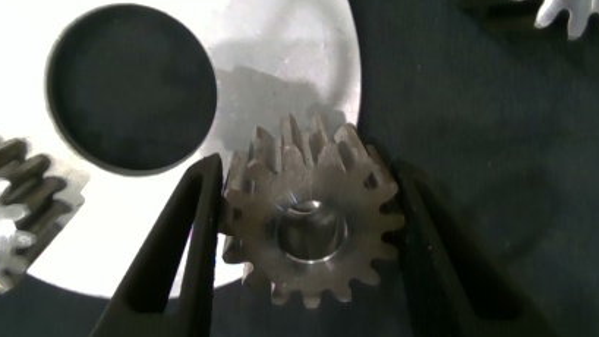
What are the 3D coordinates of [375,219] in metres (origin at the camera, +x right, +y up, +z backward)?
(0.017, -0.011, -0.108)

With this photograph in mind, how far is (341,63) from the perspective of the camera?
147 mm

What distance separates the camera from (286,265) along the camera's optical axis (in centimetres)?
11.0

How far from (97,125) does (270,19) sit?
0.207 feet

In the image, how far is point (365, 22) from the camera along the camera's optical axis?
0.152 m

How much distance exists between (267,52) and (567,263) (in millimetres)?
140

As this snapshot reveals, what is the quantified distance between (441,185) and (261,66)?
0.077m

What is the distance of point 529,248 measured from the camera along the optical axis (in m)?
0.184

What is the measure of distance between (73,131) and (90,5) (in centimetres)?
3.9

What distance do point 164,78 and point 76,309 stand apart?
0.297 feet

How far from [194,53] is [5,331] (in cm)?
12.3

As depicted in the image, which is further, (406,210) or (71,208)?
(71,208)

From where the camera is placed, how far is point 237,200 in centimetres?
10.5

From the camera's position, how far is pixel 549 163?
0.175 m

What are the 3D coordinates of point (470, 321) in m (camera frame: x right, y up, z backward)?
(0.027, -0.025, -0.077)

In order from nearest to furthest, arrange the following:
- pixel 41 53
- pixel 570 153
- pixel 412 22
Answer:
pixel 41 53, pixel 412 22, pixel 570 153

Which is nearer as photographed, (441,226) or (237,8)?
(441,226)

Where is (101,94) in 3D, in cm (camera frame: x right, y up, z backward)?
(-6.2, 2.3, -14.4)

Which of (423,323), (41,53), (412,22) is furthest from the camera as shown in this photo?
(412,22)

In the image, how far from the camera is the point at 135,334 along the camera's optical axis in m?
0.069

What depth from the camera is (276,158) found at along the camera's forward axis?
0.377 ft

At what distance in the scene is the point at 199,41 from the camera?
0.140 m

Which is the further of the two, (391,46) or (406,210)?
(391,46)
